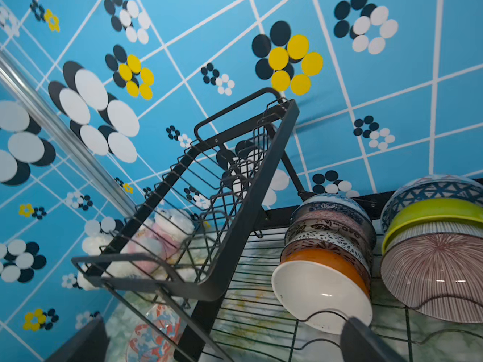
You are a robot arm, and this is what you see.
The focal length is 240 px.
how far forward must the claw go to be level with the plain white bowl @ (321, 294)
Report lengths in millimetres. Return JSON. Answer: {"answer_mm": 181}
Relative to the hand, does the plain white bowl @ (321, 294) fall on the left or right? Return JSON. Answer: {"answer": "right"}
